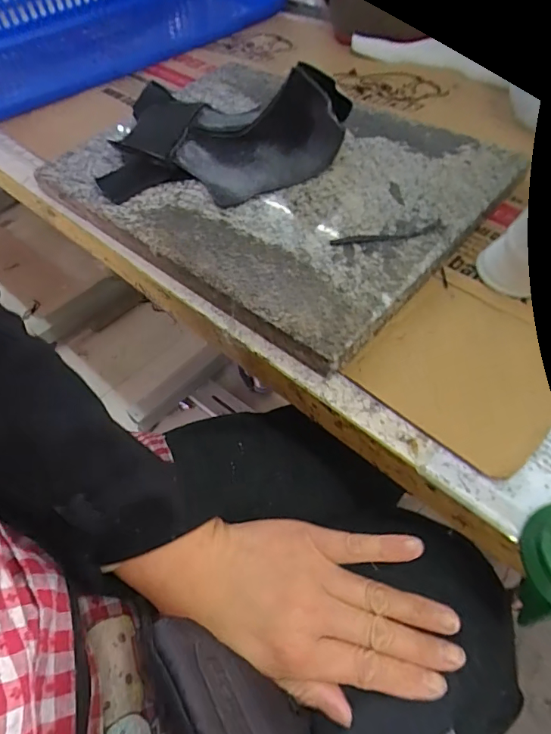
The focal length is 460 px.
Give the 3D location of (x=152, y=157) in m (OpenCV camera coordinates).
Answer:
(-0.120, -0.204, 0.451)

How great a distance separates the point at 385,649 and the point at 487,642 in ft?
0.244

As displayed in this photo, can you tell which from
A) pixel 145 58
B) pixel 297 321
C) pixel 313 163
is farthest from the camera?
pixel 145 58

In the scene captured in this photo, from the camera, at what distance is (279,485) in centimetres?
40.9

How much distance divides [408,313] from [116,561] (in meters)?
0.263

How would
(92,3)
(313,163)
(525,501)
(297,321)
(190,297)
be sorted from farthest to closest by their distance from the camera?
(92,3), (313,163), (190,297), (297,321), (525,501)

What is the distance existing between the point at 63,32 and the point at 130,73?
0.739ft

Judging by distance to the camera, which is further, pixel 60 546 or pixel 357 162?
pixel 357 162

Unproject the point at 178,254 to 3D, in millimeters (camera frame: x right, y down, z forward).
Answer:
(-81, -94, 387)

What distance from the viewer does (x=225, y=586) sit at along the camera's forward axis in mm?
264

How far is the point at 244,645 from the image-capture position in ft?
0.825

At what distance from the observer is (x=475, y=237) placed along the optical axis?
40.4 centimetres

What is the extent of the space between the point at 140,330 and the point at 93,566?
1.189 m

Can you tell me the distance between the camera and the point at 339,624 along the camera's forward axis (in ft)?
0.884

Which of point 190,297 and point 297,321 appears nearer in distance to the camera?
point 297,321

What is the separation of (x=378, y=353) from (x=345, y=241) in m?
0.101

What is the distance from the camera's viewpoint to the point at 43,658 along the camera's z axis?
21.0cm

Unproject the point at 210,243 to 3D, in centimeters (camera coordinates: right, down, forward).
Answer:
(-5.4, -10.4, 38.9)

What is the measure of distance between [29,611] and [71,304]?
1.450 meters

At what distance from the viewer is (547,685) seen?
82.5 centimetres

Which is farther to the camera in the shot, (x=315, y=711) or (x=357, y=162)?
(x=357, y=162)

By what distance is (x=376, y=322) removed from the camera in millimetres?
335

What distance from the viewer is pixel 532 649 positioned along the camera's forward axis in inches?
33.69
